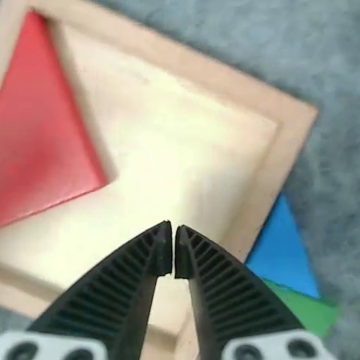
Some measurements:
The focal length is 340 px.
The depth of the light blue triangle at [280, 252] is 136 millimeters.
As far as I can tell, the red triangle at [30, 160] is 137 millimeters from the camera.
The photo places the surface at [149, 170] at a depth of 140 millimeters.
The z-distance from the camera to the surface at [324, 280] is 145 millimeters.
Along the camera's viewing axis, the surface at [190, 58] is 125 millimeters out.
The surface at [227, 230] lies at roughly 138 millimeters from the camera.
